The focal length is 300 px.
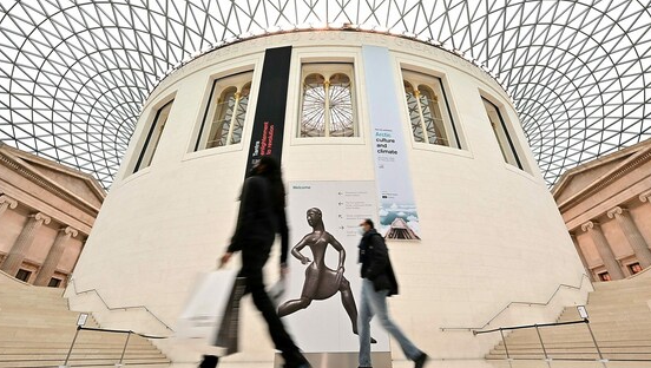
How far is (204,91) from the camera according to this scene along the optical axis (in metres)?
14.7

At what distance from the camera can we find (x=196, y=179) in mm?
11410

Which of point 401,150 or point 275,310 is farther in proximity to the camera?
point 401,150

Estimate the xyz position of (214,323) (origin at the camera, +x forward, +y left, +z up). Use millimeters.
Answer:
(2124, 786, -983)

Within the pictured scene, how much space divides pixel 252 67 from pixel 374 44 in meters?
6.14

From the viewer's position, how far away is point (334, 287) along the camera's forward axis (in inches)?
333

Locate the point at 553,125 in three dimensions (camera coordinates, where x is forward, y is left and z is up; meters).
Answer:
(30.60, -22.98, 5.91)

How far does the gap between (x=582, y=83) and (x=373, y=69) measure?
24481 mm

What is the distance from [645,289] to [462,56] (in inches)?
521

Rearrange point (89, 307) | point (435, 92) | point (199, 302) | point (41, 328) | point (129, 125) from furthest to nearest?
1. point (129, 125)
2. point (435, 92)
3. point (89, 307)
4. point (41, 328)
5. point (199, 302)

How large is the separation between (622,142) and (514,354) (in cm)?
3394

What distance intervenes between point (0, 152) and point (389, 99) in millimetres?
28059

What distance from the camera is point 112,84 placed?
25865mm

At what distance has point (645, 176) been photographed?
22.1 m

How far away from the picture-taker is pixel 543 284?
10139 mm

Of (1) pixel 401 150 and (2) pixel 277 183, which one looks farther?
(1) pixel 401 150

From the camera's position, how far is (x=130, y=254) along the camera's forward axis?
1042cm

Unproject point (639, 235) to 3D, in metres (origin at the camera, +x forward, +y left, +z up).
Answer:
(22.97, -23.61, -3.84)

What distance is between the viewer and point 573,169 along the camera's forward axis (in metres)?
29.0

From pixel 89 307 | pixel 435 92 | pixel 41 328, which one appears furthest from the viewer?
pixel 435 92

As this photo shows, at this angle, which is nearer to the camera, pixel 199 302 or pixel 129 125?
pixel 199 302

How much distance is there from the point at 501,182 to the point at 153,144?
16.3 meters

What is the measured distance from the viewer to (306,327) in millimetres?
8059
